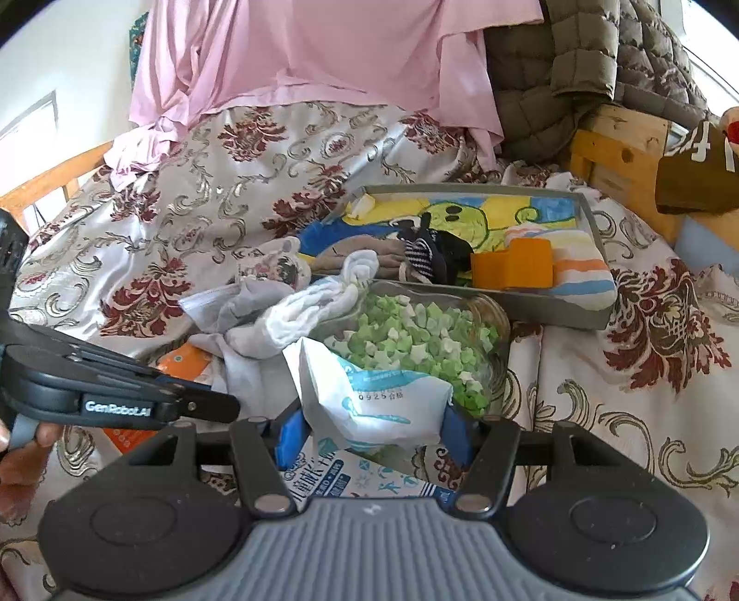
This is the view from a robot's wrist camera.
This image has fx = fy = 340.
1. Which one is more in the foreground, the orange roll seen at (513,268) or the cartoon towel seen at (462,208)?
the orange roll
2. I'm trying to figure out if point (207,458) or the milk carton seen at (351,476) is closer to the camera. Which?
point (207,458)
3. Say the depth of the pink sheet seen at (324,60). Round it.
75 cm
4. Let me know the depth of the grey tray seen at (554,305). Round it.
26 cm
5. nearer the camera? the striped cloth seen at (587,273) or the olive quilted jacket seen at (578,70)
the striped cloth
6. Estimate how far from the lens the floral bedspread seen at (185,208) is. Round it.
50 cm
